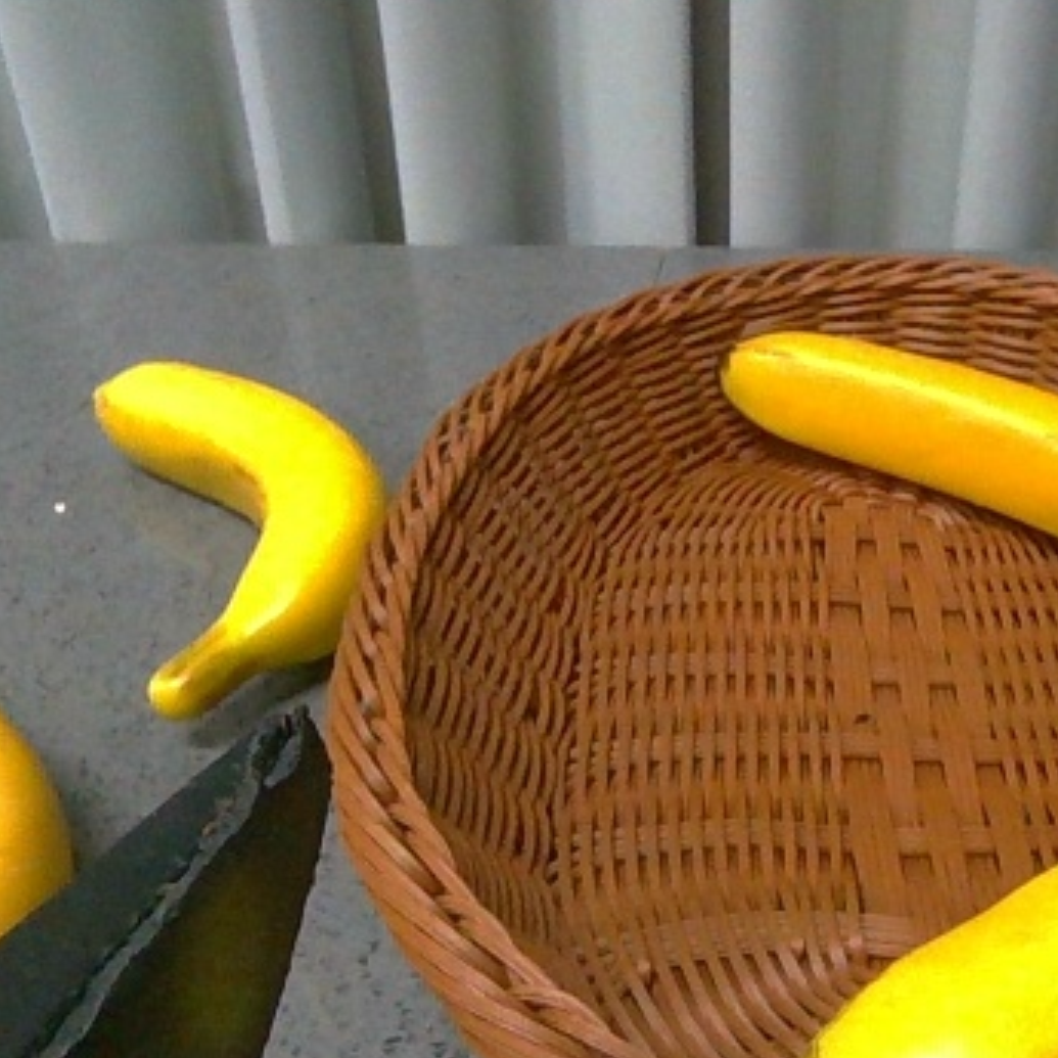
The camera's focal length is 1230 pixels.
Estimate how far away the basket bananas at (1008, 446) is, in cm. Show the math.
Actual size ≈ 4.0 cm
Endpoints: (980, 508), (1035, 388)
Apparent size = √((1035 - 980)² + (508 - 388)²) = 132 px
Depth = focal length · actual size / apparent size = 1230 · 4.0 / 132 = 37.3 cm
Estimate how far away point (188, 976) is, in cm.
7.7
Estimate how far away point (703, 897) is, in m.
0.264
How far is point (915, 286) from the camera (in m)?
0.423
